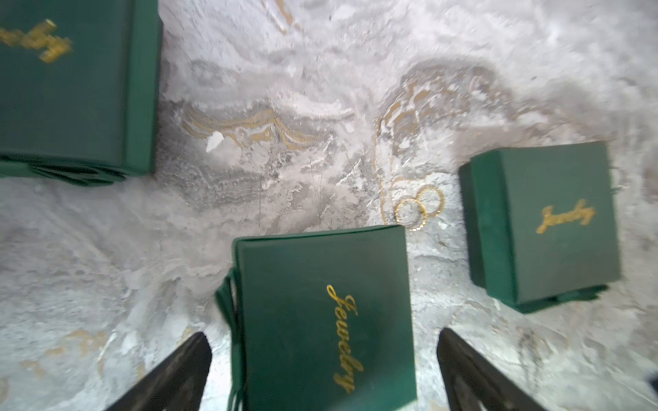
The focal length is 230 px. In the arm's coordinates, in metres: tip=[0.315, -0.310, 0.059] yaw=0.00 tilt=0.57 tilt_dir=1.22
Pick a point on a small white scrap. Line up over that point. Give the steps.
Small white scrap: at (216, 139)
Spot straight below the gripper: (323, 340)
Gap right in the picture ≈ -0.054 m
Gap up in the picture ≈ 0.091 m
Picture right, in the arm's axes = (cos(yaw), sin(yaw)) = (cos(0.00), sin(0.00)) = (1.000, 0.000)
Picture up, in the arm's axes = (-sin(yaw), cos(yaw)) = (0.000, 1.000)
Move = gap right × picture right + gap up × picture up = -0.054 × (1.000, 0.000) + 0.091 × (0.000, 1.000) = (-0.054, 0.091) m
New position = tip + move = (0.315, -0.310) + (-0.054, 0.091) = (0.261, -0.219) m
Length of the move = √((-0.054)² + 0.091²) = 0.106 m
Lined up to begin with (within 0.02 m)? 0.106 ≥ 0.02, so no
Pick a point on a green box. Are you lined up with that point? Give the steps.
Green box: at (535, 194)
Spot straight below the gripper: (323, 340)
Gap right in the picture ≈ 0.126 m
Gap up in the picture ≈ 0.060 m
Picture right, in the arm's axes = (cos(yaw), sin(yaw)) = (cos(0.00), sin(0.00)) = (1.000, 0.000)
Picture up, in the arm's axes = (-sin(yaw), cos(yaw)) = (0.000, 1.000)
Move = gap right × picture right + gap up × picture up = 0.126 × (1.000, 0.000) + 0.060 × (0.000, 1.000) = (0.126, 0.060) m
New position = tip + move = (0.315, -0.310) + (0.126, 0.060) = (0.441, -0.250) m
Length of the move = √(0.126² + 0.060²) = 0.140 m
Lined up (within 0.02 m)? 0.140 ≥ 0.02, so no
